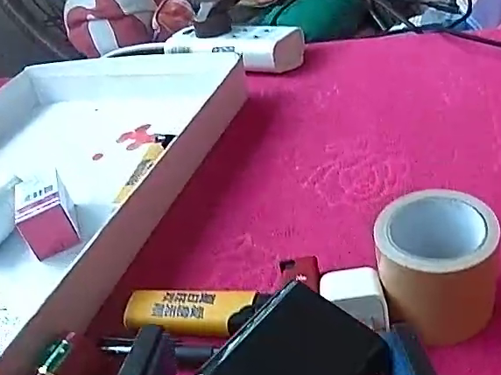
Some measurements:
Q: Where would you grab the tape roll, its left or right side, to pull it out toward the nearest side edge of the image?
(a) right (b) left
A: a
Q: For someone standing in front of the camera and facing it, is the tape roll to their right or left?
(a) right (b) left
A: b
